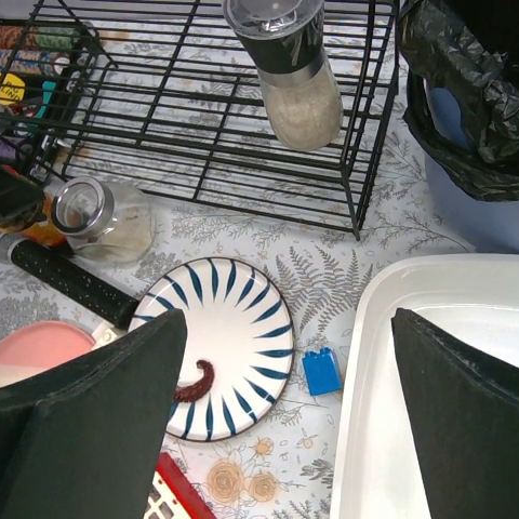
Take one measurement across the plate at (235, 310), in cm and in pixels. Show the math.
True size ≈ 19.8 cm
Opposite edges: (188, 263), (249, 426)
Size in the image = √((249 − 188)² + (426 − 263)²) = 174 px
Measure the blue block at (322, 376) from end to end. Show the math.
True size ≈ 4.1 cm
Opposite edges: (317, 352), (327, 393)
Size in the image = √((327 − 317)² + (393 − 352)²) = 42 px
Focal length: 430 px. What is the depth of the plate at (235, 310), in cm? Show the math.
Distance = focal length × true size ÷ size in the image = 430 × 19.8 ÷ 174 = 48.9 cm
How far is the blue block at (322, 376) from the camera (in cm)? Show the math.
Distance = focal length × true size ÷ size in the image = 430 × 4.1 ÷ 42 = 42.0 cm
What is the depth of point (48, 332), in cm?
53.0
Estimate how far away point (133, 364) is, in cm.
10.1
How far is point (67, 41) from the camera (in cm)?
61.7
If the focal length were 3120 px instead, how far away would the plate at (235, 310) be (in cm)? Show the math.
Distance = focal length × true size ÷ size in the image = 3120 × 19.8 ÷ 174 = 355.0 cm
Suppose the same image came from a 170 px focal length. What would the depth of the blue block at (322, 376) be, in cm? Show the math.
Distance = focal length × true size ÷ size in the image = 170 × 4.1 ÷ 42 = 16.6 cm
